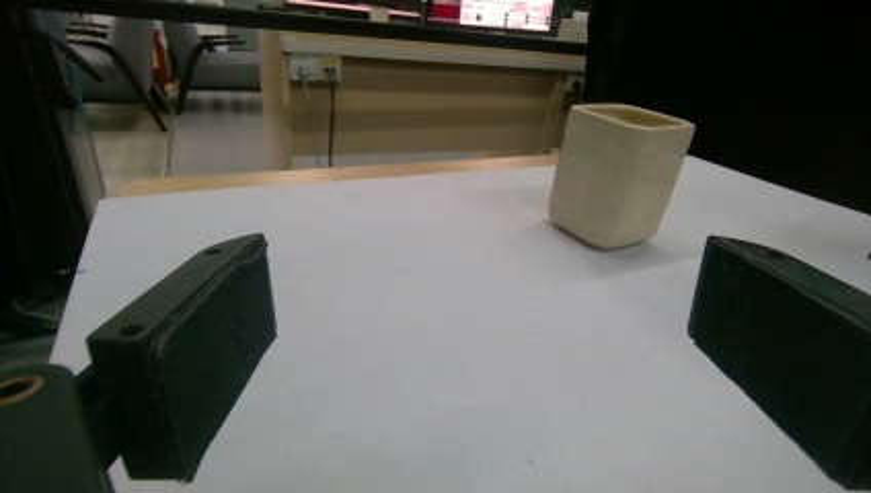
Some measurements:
Q1. Edge to edge, how wide is the cup @ (619, 175), in inches?
A1. roughly 3.9 in

Q2. Which is the closer of the two, the wooden desk @ (411, 101) or the cup @ (619, 175)?
A2. the cup

